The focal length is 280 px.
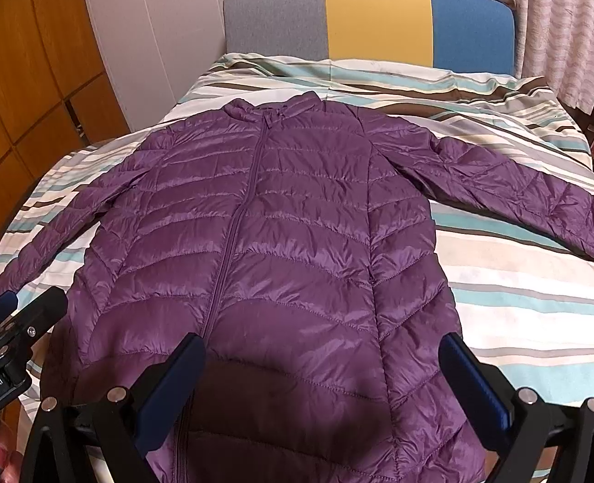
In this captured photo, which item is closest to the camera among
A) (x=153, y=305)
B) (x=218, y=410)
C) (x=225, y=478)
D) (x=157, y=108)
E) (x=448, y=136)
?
(x=225, y=478)

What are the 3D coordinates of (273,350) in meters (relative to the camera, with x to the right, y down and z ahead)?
(-0.019, 0.083, 0.207)

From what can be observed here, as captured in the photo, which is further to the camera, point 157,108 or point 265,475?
point 157,108

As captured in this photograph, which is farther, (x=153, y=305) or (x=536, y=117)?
(x=536, y=117)

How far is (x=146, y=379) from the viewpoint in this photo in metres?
0.07

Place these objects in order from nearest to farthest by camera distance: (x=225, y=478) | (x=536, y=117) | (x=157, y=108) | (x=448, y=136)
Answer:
(x=225, y=478) < (x=448, y=136) < (x=536, y=117) < (x=157, y=108)

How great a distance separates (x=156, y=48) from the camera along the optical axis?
3.751ft

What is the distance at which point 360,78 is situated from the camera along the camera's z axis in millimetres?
826

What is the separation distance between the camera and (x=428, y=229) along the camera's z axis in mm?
284

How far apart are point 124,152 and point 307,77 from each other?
2.055 ft

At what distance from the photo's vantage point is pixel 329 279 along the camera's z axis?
25.8cm

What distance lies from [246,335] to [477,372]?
0.18 metres

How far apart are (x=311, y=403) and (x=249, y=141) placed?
1.282 feet

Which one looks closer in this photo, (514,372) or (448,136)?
(514,372)

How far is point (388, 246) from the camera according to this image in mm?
275

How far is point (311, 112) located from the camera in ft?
1.54

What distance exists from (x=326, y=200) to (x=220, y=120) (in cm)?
29.2

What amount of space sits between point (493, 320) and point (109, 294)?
41.4 cm

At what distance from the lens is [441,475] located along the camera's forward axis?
0.13 meters

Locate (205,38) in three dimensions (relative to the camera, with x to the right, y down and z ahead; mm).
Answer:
(-487, -1035, 1108)

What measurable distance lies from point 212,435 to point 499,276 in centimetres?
31.6

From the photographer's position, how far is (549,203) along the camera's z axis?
0.983 feet

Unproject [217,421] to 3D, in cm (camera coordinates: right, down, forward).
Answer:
(-6.0, 12.7, 16.7)
